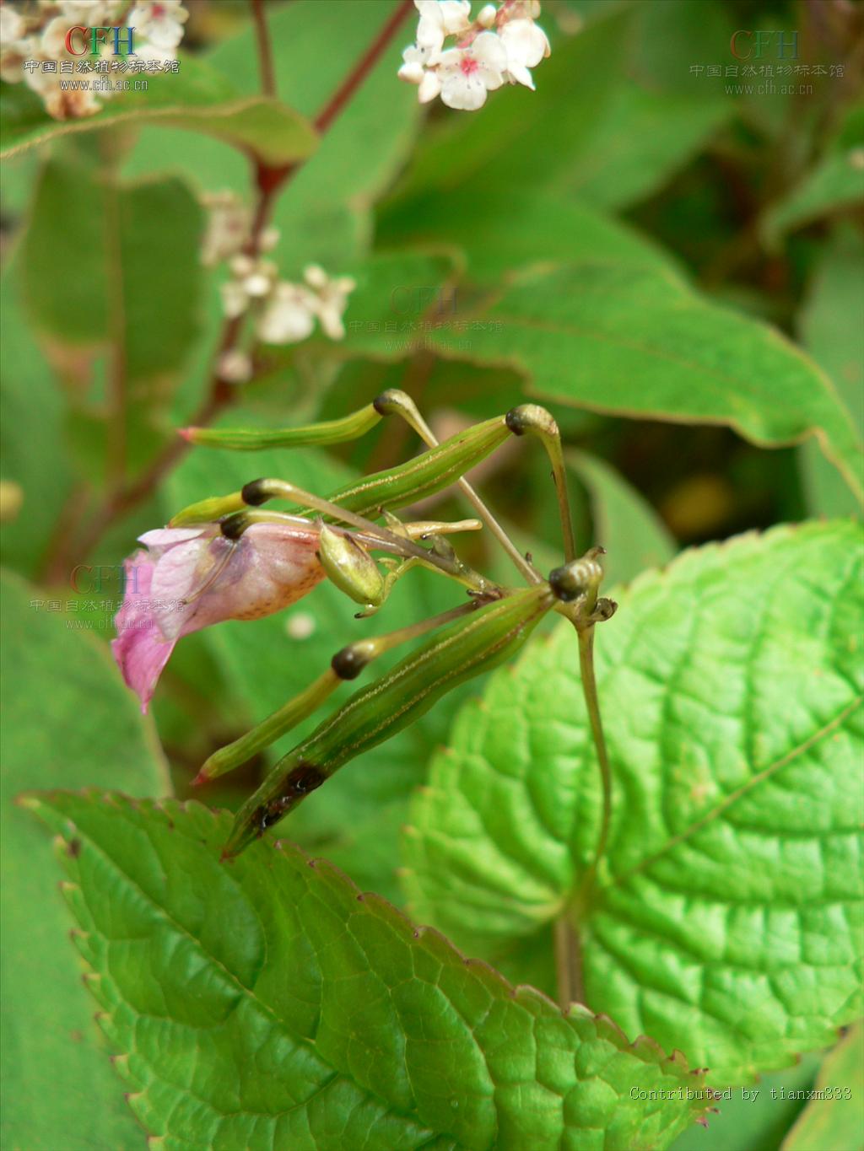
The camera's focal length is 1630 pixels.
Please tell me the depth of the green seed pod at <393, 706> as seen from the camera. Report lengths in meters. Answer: 0.111
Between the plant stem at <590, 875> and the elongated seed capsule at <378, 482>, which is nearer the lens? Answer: elongated seed capsule
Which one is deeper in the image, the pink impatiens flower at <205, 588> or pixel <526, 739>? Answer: pixel <526, 739>
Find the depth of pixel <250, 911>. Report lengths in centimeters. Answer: 12.1
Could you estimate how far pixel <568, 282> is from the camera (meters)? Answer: 0.181
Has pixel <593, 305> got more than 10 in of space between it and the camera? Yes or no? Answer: No.
